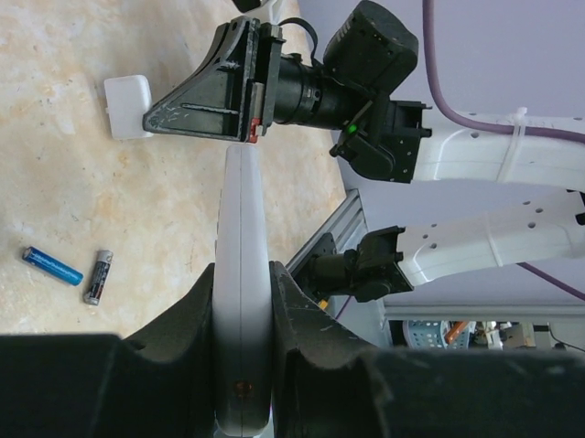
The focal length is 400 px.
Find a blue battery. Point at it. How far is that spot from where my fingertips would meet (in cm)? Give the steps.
Where the fingertips would meet: at (246, 271), depth ≈ 14.9 cm
Blue battery: at (33, 256), depth ≈ 25.9 cm
Ahead = object depth - fingertip depth = 25.9 - 14.9 = 11.0 cm
Right of the fingertips ≈ -14.0 cm
Down from the fingertips ≈ 0.5 cm
Total distance = √(ahead² + right² + down²) = √(11.0² + (-14.0)² + 0.5²) = 17.8 cm
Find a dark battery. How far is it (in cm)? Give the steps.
Position in the image: (92, 294)
Edges: (90, 303), (107, 250)
Span in the image = √((107 - 90)² + (303 - 250)²) = 56 px
True span ≈ 4.2 cm
Distance = focal length · true span / span in the image = 400 · 4.2 / 56 = 30.0 cm
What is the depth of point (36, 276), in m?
0.267
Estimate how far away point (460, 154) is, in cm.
36.8
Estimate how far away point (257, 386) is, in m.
0.103
